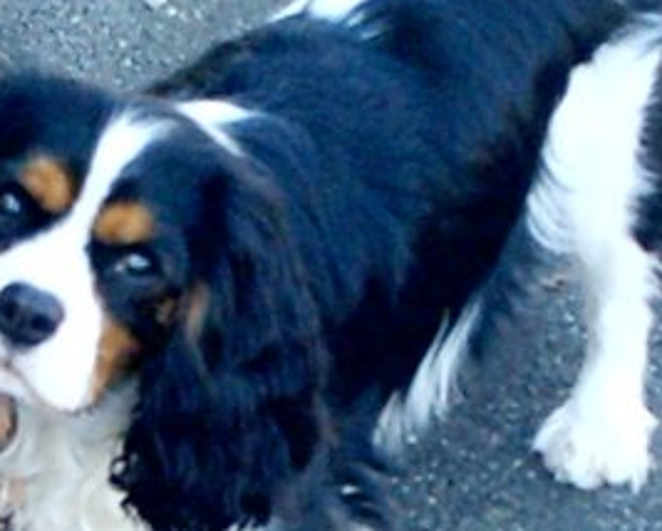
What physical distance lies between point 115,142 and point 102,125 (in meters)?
0.04

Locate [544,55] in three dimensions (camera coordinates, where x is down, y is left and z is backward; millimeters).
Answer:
(-322, -328, -3227)

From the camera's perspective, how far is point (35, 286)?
239cm

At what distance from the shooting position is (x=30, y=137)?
250 cm

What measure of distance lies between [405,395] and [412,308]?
24 cm

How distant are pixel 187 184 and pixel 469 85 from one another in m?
0.75

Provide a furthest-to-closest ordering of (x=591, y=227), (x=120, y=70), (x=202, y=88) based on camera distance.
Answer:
1. (x=120, y=70)
2. (x=591, y=227)
3. (x=202, y=88)

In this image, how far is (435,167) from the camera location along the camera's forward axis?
3.05 m

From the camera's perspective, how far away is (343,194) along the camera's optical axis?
2901 millimetres

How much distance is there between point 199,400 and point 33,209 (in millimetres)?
318

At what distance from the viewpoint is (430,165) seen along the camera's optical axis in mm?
3044

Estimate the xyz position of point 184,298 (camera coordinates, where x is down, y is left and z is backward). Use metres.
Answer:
(0.04, 0.18, -2.52)

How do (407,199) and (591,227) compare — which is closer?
(407,199)

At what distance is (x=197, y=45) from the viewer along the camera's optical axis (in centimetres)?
459

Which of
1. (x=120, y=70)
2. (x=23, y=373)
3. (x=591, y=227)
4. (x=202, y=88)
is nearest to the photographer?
(x=23, y=373)

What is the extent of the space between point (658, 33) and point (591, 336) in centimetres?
62

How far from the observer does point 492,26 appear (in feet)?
10.4

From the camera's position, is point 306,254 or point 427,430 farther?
point 427,430

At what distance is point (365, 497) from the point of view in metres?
3.13

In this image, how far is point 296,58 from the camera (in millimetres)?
3002

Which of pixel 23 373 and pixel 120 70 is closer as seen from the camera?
pixel 23 373

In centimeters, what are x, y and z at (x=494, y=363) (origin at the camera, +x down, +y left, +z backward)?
(18, -30, -387)

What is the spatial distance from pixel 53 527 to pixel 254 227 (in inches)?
27.8
